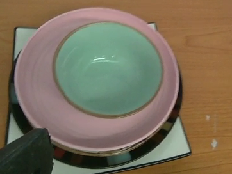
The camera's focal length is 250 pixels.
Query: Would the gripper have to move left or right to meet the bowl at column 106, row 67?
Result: Left, no doubt.
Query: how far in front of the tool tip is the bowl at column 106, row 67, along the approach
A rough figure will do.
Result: 21cm more.
